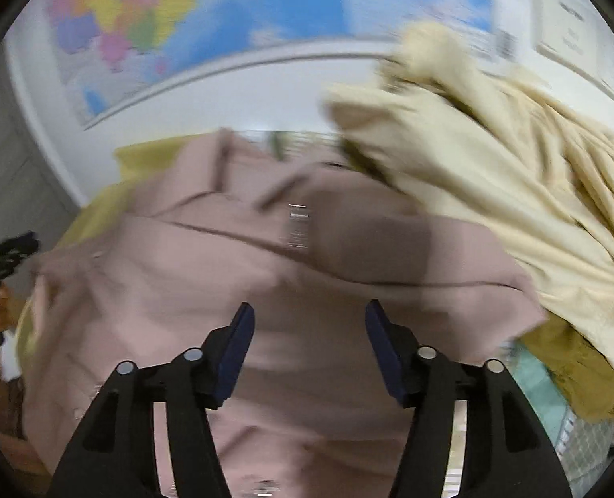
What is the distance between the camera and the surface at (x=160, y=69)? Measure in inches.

It's roughly 9.0 in from the lens.

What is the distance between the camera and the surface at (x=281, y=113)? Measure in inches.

It's roughly 9.2 in from the lens.

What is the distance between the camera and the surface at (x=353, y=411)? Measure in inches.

It's roughly 4.4 in from the lens.

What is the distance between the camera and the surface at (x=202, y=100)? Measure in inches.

It's roughly 10.0 in from the lens.

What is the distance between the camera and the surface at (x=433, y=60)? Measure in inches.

It's roughly 3.5 in from the lens.

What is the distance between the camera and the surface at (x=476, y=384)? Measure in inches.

It's roughly 2.2 in from the lens.

